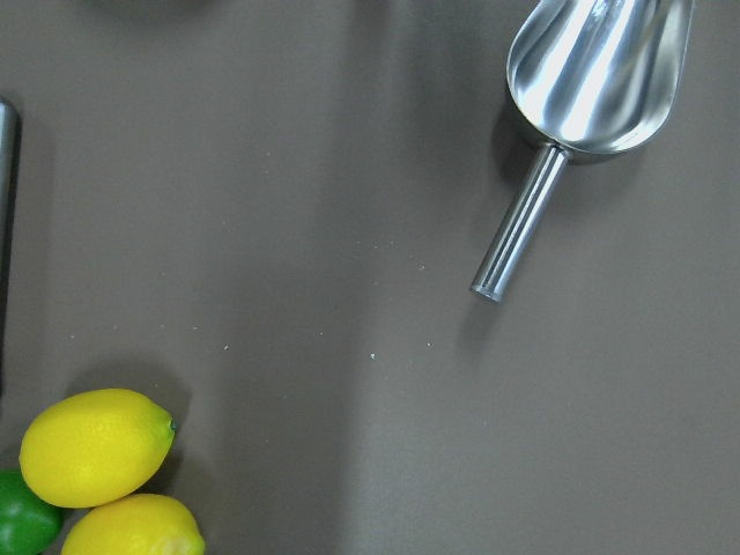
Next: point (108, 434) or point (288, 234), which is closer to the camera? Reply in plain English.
Weighing point (108, 434) against point (288, 234) for camera distance, the nearer is point (108, 434).
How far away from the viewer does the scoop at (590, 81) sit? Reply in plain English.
The camera is separated from the scoop at (590, 81) by 32.1 centimetres.
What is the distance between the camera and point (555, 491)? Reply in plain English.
The photo places point (555, 491) at a depth of 33.8 centimetres.
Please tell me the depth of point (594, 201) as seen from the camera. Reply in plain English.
Point (594, 201) sits 33.9 centimetres from the camera.
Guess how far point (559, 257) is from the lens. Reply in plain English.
As far as I can tell, point (559, 257) is 34.0 centimetres from the camera.
